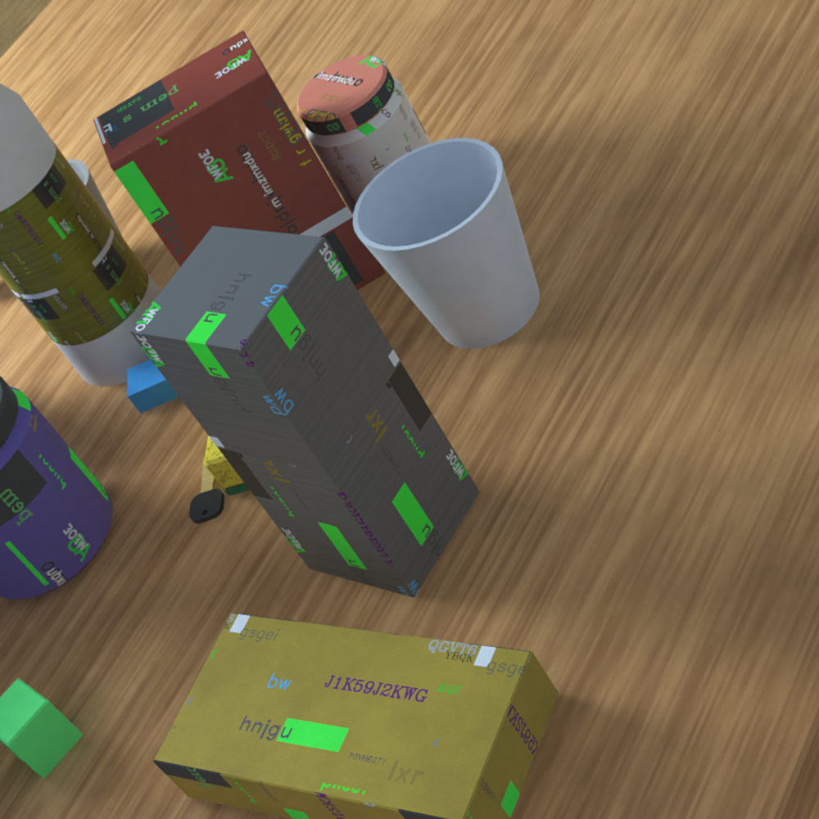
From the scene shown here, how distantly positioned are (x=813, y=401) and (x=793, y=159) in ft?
0.623

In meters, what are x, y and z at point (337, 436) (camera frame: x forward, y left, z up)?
(0.750, 0.034, -0.012)

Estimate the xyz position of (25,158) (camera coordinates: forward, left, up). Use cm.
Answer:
(94.3, 22.5, 14.7)

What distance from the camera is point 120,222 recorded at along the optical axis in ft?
3.887

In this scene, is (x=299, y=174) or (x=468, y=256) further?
(x=299, y=174)

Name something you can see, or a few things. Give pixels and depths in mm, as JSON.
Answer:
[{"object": "cup", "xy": [463, 263], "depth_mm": 866}, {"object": "box", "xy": [357, 724], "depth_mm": 728}]

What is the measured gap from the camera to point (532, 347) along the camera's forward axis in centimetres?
90.5

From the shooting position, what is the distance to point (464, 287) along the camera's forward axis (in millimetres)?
880

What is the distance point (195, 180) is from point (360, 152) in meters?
0.113

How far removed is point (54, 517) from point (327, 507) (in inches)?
8.05

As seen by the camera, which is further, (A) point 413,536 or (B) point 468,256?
(B) point 468,256

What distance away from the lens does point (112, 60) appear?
1371 mm

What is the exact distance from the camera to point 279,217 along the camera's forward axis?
0.960 m

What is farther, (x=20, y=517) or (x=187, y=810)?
(x=20, y=517)

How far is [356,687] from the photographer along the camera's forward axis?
2.438 feet

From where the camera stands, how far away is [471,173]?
36.01 inches

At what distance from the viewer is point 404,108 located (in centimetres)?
99.2

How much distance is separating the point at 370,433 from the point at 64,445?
23.9cm
